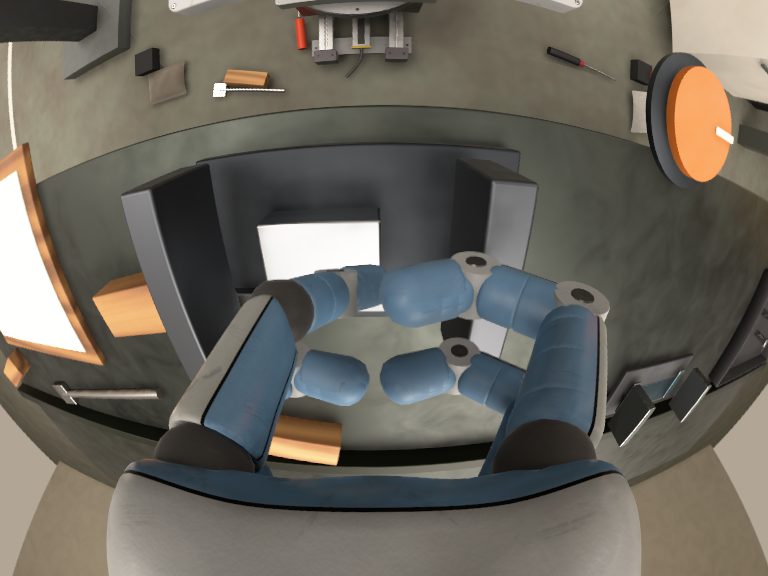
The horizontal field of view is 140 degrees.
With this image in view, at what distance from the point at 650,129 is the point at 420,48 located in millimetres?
896

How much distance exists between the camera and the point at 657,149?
7.10 inches

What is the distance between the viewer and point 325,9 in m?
0.56

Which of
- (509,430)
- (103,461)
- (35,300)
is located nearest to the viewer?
(509,430)

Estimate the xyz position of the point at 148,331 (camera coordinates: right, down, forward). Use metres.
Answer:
(-0.219, 0.040, 0.233)

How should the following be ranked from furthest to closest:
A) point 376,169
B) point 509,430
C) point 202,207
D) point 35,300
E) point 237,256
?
point 35,300 > point 237,256 > point 376,169 > point 202,207 > point 509,430

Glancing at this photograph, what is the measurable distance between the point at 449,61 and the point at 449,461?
1.07 meters

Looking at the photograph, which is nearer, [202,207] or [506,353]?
[202,207]

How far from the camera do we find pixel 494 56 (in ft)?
2.64

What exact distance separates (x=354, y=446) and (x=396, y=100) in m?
0.97

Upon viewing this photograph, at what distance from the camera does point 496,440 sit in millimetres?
84

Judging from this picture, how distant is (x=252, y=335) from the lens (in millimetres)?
62

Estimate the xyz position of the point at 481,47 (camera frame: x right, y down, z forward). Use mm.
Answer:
(322, -793, 790)

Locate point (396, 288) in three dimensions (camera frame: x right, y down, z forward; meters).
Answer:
(0.003, 0.000, 0.085)

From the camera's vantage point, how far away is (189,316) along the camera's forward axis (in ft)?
0.47

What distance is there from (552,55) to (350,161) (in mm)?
1112

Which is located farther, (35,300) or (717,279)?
(717,279)

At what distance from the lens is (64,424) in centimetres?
44.5

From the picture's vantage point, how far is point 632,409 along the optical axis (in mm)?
301

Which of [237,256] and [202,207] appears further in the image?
[237,256]

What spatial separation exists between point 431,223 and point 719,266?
427 millimetres

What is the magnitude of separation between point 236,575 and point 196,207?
17.1 centimetres

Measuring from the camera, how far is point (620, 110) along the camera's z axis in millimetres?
859
